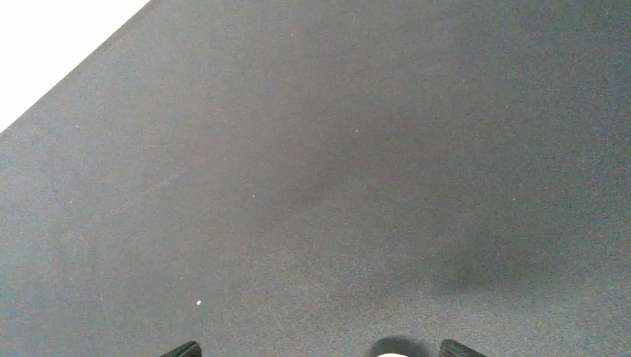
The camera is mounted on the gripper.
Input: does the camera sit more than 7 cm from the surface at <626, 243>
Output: yes
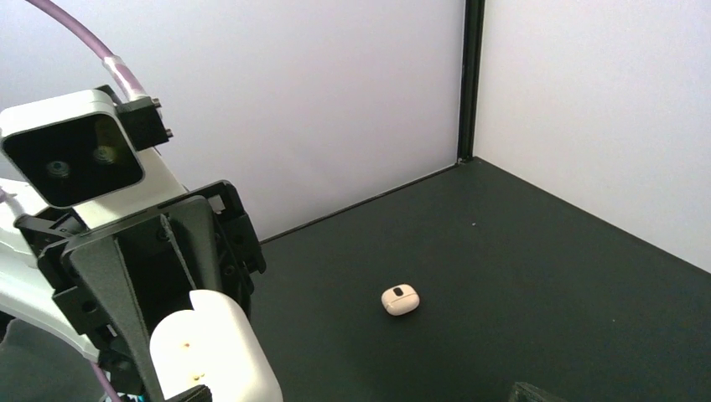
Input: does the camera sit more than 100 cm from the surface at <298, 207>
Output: no
